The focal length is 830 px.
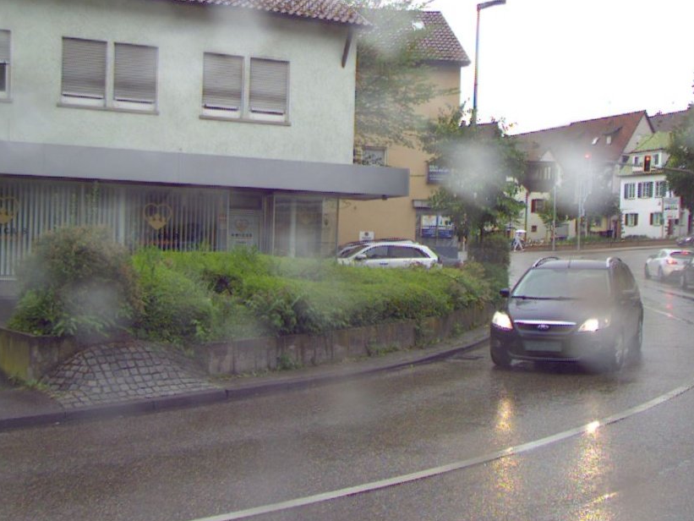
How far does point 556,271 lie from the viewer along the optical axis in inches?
476

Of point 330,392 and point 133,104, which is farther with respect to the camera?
point 133,104

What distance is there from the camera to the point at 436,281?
51.3 feet

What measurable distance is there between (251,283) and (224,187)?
8.17 m

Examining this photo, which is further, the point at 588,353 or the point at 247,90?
the point at 247,90

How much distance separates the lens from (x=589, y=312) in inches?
474

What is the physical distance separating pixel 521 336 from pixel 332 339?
2.70 metres

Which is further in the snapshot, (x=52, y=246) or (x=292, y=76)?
(x=292, y=76)

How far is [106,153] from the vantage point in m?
17.7

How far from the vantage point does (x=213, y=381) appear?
9824 millimetres

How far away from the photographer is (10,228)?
17806 millimetres

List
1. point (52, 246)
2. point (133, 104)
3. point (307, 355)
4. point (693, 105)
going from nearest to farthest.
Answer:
point (52, 246) < point (307, 355) < point (133, 104) < point (693, 105)

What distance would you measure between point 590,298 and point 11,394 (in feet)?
25.6

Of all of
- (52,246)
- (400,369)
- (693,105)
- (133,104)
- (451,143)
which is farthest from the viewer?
(693,105)

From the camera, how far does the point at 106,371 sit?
8.96 metres

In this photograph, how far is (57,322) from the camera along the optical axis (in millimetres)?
9016

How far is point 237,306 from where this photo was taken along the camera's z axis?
11.7 m

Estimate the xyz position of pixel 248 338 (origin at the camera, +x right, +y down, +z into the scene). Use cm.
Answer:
(-127, 96, 1053)

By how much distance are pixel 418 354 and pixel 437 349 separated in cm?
101

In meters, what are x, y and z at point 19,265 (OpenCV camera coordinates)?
(-3.86, 0.06, 9.48)

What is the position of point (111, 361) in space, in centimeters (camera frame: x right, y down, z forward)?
(-263, 108, 909)

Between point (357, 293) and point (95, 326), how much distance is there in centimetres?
455

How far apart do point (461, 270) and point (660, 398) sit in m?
7.91
